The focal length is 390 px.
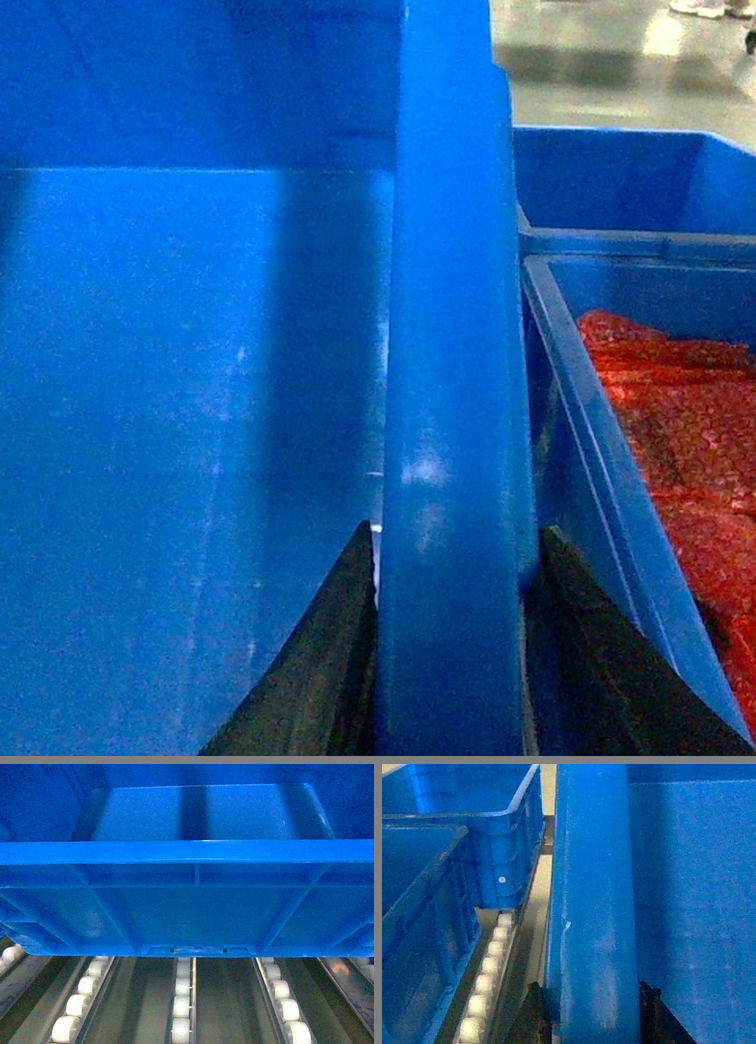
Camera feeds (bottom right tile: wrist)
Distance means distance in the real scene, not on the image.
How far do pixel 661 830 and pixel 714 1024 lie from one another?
0.140 meters

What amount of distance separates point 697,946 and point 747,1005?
0.044m

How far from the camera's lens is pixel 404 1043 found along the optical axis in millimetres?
354

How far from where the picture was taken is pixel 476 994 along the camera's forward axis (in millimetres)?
489

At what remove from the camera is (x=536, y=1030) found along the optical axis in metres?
0.076

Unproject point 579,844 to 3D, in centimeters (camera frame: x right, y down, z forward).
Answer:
(0.2, -1.4, 9.4)

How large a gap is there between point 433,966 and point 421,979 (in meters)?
0.031

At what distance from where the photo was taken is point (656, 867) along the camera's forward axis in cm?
27.6

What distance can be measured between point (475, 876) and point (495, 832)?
0.268 ft

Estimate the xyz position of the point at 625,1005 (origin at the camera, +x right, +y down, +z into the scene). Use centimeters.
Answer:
(1.1, 2.1, 8.0)

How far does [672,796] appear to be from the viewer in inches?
11.89

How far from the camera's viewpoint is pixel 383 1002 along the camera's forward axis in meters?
0.314

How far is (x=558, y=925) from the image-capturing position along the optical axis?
8.6 centimetres

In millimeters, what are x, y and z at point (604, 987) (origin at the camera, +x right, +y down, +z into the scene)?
(7, 17, 77)

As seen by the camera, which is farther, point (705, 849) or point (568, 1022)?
point (705, 849)

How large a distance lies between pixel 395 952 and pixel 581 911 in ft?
0.966

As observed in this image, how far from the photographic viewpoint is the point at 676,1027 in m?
0.077

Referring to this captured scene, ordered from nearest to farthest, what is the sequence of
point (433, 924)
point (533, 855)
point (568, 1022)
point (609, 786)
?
point (568, 1022)
point (609, 786)
point (433, 924)
point (533, 855)

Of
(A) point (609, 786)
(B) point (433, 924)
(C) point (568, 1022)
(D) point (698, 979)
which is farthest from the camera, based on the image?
(B) point (433, 924)

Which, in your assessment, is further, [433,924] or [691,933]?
[433,924]

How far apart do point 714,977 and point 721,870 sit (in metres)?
0.079

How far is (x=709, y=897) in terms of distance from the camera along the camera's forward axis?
10.35 inches

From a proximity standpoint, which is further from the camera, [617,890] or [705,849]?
[705,849]
